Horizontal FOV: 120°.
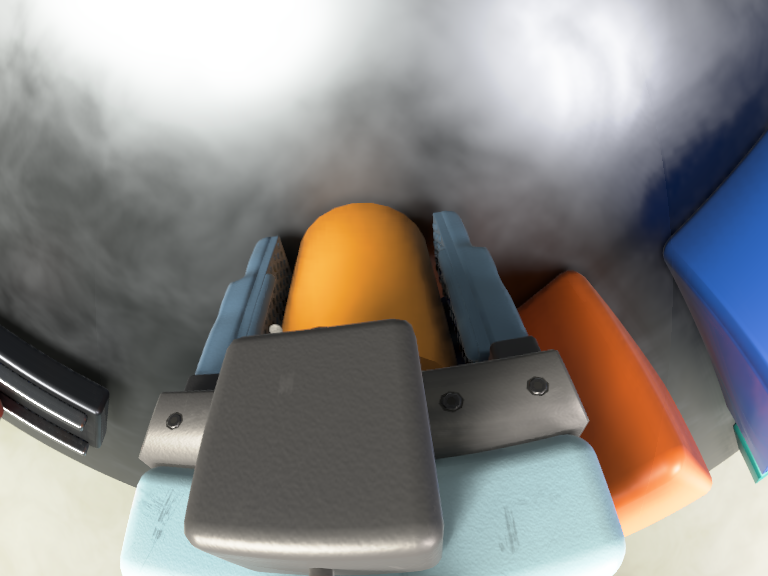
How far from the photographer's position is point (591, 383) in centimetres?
13.3

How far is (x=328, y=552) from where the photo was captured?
0.032m

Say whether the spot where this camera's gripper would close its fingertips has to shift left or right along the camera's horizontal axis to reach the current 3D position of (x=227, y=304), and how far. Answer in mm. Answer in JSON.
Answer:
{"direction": "left", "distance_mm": 42}

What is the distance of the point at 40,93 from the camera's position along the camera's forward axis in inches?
3.86

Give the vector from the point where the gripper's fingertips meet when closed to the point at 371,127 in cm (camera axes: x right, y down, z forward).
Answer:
(0.6, -4.5, -2.5)

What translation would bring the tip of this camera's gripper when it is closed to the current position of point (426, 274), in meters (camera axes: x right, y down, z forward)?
(0.025, 0.011, -0.028)

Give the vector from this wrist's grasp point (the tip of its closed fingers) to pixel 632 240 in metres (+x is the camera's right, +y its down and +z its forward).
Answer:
(0.148, -0.010, 0.013)

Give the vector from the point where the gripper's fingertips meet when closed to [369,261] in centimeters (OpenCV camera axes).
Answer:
(0.6, 0.8, -4.0)

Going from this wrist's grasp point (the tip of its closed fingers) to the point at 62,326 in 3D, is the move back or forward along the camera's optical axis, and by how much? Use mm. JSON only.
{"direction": "forward", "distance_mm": 31}

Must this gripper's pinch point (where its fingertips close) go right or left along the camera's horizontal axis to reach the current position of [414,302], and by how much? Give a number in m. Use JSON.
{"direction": "right", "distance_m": 0.019}

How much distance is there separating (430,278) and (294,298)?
0.048 metres

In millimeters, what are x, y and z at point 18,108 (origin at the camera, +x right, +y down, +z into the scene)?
(-177, -87, 99)

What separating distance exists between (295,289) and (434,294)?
4.7 centimetres

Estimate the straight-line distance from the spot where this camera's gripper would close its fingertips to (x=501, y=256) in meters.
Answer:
0.070

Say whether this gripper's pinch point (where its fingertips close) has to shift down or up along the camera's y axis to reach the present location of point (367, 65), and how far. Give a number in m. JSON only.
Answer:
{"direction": "up", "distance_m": 0.064}

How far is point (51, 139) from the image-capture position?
113mm

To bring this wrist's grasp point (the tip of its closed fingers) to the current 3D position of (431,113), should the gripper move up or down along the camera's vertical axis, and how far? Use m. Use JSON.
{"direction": "up", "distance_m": 0.051}

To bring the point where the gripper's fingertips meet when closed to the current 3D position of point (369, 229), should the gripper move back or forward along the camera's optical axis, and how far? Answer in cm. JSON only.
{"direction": "back", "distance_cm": 2.4}

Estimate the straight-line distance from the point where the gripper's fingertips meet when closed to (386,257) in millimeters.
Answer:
38

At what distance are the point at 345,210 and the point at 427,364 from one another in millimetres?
79
